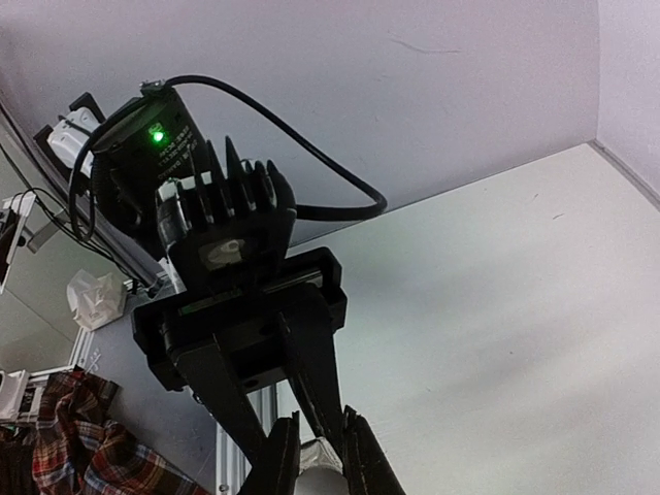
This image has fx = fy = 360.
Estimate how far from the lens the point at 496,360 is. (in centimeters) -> 40.4 centimeters.
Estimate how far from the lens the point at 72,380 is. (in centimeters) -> 54.8 centimeters.
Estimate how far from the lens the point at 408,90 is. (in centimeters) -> 52.9 centimeters.
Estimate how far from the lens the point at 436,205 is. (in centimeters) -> 62.8 centimeters.
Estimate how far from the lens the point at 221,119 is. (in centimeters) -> 53.3 centimeters.
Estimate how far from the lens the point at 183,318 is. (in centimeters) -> 14.3 centimeters.
